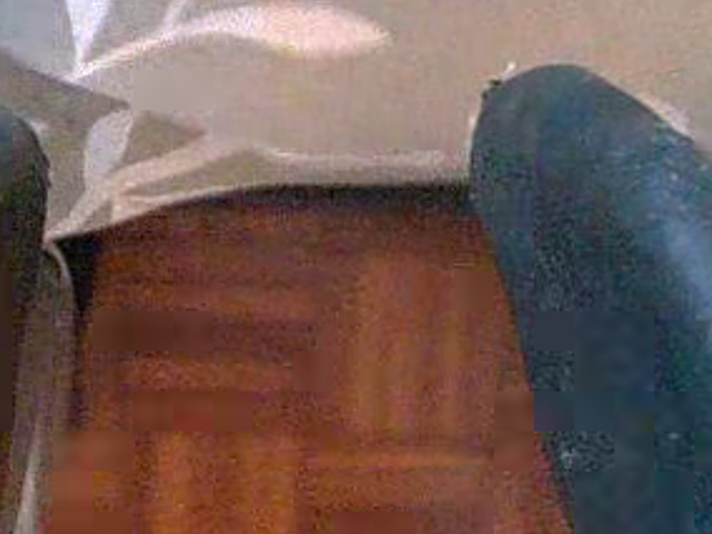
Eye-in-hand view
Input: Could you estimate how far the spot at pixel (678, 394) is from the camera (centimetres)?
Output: 6.5 cm
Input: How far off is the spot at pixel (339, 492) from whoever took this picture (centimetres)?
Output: 86.4 cm
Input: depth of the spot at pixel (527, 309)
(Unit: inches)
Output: 3.5 in
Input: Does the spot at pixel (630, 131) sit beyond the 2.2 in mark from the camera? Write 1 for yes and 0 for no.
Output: 1
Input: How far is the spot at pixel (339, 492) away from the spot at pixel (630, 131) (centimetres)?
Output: 81.2 cm
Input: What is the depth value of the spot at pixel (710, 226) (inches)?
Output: 2.7 in
